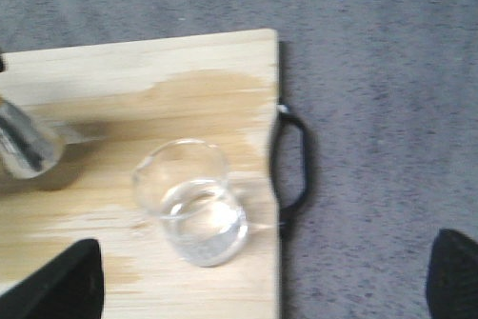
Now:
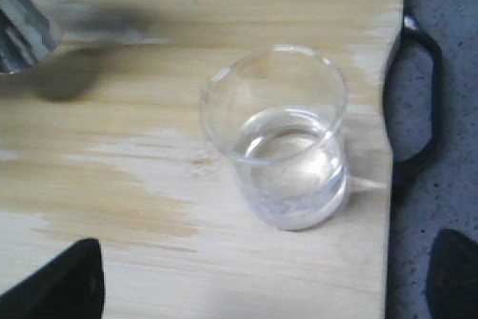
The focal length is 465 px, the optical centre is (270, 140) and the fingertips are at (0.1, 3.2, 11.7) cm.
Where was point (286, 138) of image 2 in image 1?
[199, 200]
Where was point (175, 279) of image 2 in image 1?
[127, 314]
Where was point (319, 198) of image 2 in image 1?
[226, 239]
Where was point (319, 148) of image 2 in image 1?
[220, 203]
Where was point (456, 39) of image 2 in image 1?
[318, 117]
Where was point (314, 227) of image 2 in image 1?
[226, 262]
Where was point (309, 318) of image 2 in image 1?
out of view
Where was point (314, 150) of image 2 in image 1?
[217, 206]
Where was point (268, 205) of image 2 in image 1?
[190, 249]
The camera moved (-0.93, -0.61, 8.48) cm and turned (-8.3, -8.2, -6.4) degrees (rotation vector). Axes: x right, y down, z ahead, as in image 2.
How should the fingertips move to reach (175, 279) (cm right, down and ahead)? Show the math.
Match in image 1: (127, 314)
Lens distortion: small
Without the rotation = (127, 314) rotated by (8.3, 8.2, 6.4) degrees = (188, 224)
Parallax in y = 224 - 279 = -55 px
Pixels from centre = 224 - 140 = 84 px
Depth = (focal length · move down - pixels from centre · move ahead) / parallax = (465 · (-0.61) - 84 · 8.48) / (-55) = (-283.65 - 712.32) / (-55) = -995.97 / (-55) = 18.1 cm
Right of the camera = (x - centre x) · depth / focal length = (175 - 270) · 18.1 / 465 = -3.7 cm
Down from the camera = (y - centre y) · depth / focal length = (279 - 140) · 18.1 / 465 = 5.4 cm
Offset = (right, down, depth) - fingertips = (-3.7, 5.4, 18.1) - (0.1, 3.2, 11.7) = (-3.8, 2.2, 6.4) cm
Between the fingers? no
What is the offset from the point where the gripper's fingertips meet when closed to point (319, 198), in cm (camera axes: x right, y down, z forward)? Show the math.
Match in image 1: (226, 239)
Lens distortion: small
Without the rotation = (226, 239) rotated by (8.3, 8.2, 6.4) degrees = (286, 168)
Parallax in x = 286 - 319 = -33 px
Pixels from centre = 286 - 270 = 16 px
Depth = (focal length · move right - pixels from centre · move ahead) / parallax = (465 · (-0.93) - 16 · 8.48) / (-33) = (-432.45 - 135.68) / (-33) = -568.13 / (-33) = 17.2 cm
Right of the camera = (x - centre x) · depth / focal length = (319 - 270) · 17.2 / 465 = 1.8 cm
Down from the camera = (y - centre y) · depth / focal length = (198 - 140) · 17.2 / 465 = 2.1 cm
Offset = (right, down, depth) - fingertips = (1.8, 2.1, 17.2) - (0.1, 3.2, 11.7) = (1.7, -1.1, 5.5) cm
Between the fingers? no
